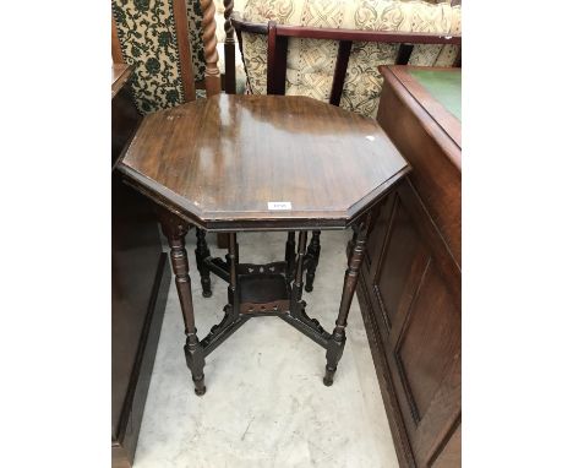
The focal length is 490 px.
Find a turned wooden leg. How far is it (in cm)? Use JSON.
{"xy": [184, 295], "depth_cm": 151.7}
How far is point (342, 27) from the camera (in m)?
1.852
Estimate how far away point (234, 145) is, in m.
1.421
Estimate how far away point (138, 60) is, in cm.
171.4
